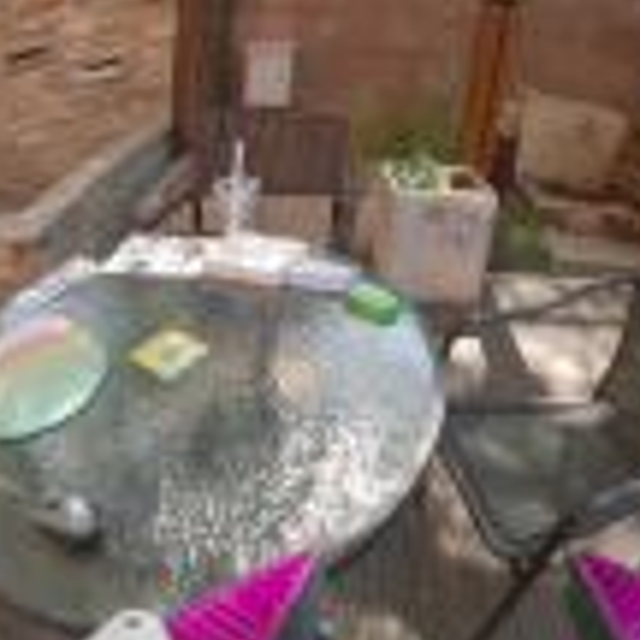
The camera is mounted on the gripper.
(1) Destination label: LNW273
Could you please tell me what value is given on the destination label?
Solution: LNW273
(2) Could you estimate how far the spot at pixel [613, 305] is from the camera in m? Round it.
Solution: 2.3
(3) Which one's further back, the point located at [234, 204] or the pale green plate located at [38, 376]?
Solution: point located at [234, 204]
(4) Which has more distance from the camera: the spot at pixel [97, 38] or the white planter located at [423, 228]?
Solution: spot at pixel [97, 38]
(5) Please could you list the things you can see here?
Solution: A round glass table, chairs, a square planter with a plant, a clear cup with a straw, papers, a yellow card, a green object, a pastel round item and a computer mouse-like object.
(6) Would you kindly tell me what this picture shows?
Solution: A blurry view of an outdoor seating area shows a round glass table with various items on it, chairs around it and a planter nearby, with magenta gripper fingers at the bottom edge.
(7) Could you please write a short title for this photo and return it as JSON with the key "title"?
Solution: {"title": "Sunlit Patio Table"}
